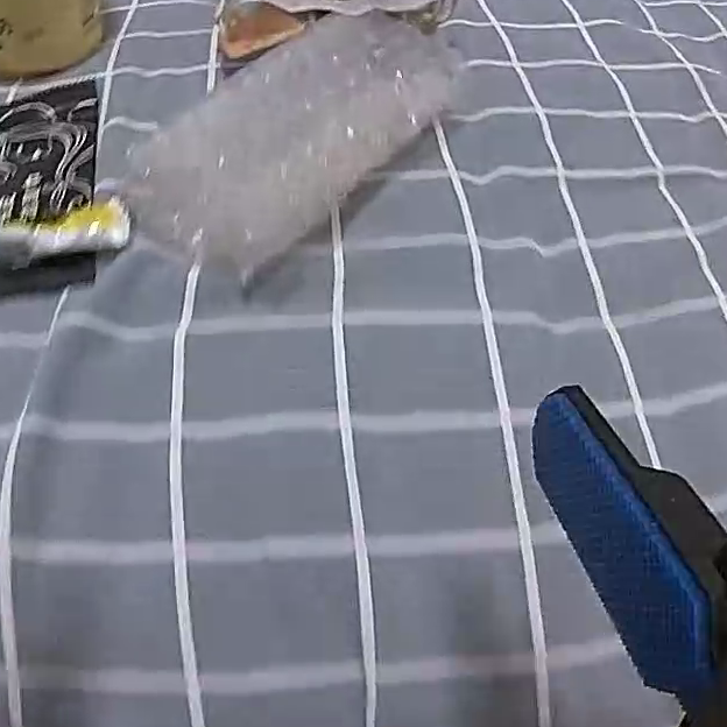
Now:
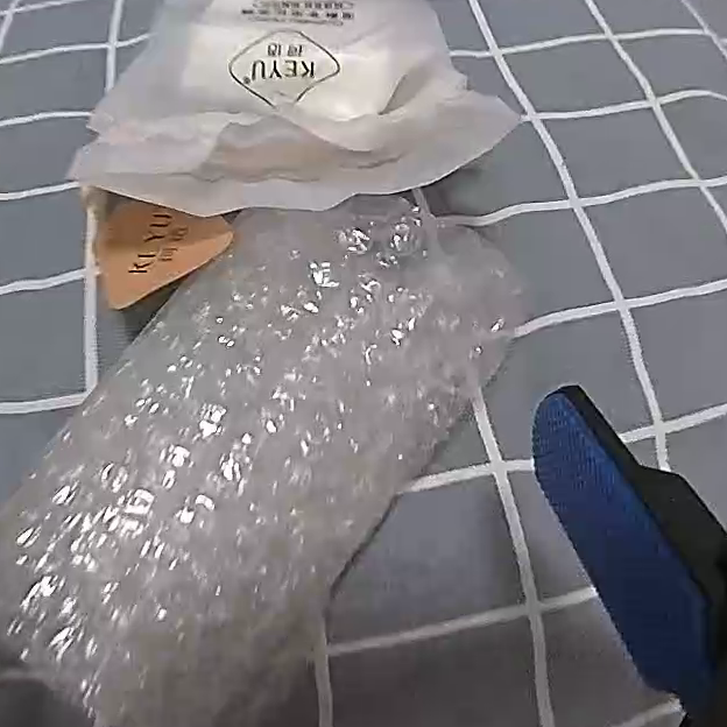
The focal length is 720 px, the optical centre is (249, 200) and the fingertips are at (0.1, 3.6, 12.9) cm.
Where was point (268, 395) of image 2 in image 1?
[314, 101]
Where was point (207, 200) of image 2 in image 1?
[293, 5]
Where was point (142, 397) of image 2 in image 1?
[245, 93]
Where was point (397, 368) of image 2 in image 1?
[390, 97]
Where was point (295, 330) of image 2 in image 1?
[334, 70]
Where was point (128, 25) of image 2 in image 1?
out of view
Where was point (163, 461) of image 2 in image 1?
[254, 120]
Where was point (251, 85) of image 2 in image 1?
out of view
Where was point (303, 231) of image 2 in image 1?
[343, 25]
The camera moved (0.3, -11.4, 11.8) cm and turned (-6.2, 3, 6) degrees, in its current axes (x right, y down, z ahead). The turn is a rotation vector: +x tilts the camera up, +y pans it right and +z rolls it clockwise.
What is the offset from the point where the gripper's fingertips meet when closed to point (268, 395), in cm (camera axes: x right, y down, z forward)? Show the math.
Match in image 1: (314, 101)
Lens distortion: small
Corrected for the turn = (314, 101) rotated by (6.2, -3, -6) degrees = (262, 16)
Disparity in y = 16 - 395 = -379 px
Pixels from centre = 16 - 200 = -184 px
Depth = (focal length * move down - pixels from centre * move ahead) / disparity = (720 * (-11.4) - (-184) * 11.8) / (-379) = (-8208 - (-2171.2)) / (-379) = -6036.8 / (-379) = 15.9 cm
Right of the camera = (x - centre x) * depth / focal length = (268 - 249) * 15.9 / 720 = 0.4 cm
Down from the camera = (y - centre y) * depth / focal length = (395 - 200) * 15.9 / 720 = 4.3 cm
From the fingertips = (right, down, depth) - fingertips = (0.4, 4.3, 15.9) - (0.1, 3.6, 12.9) = (0.3, 0.7, 3.0) cm
Between the fingers? no
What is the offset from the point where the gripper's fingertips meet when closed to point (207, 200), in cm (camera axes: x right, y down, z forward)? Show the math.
Match in image 1: (293, 5)
Lens distortion: small
Corrected for the turn = (293, 5) rotated by (6.2, -3, -6) degrees = (231, -83)
Disparity in y = -83 - 200 = -283 px
Pixels from centre = -83 - 200 = -283 px
Depth = (focal length * move down - pixels from centre * move ahead) / disparity = (720 * (-11.4) - (-283) * 11.8) / (-283) = (-8208 - (-3339.4)) / (-283) = -4868.6 / (-283) = 17.2 cm
Right of the camera = (x - centre x) * depth / focal length = (207 - 249) * 17.2 / 720 = -1.0 cm
Down from the camera = (y - centre y) * depth / focal length = (200 - 200) * 17.2 / 720 = 0.0 cm
From the fingertips = (right, down, depth) - fingertips = (-1.0, 0.0, 17.2) - (0.1, 3.6, 12.9) = (-1.1, -3.6, 4.3) cm
Between the fingers? no
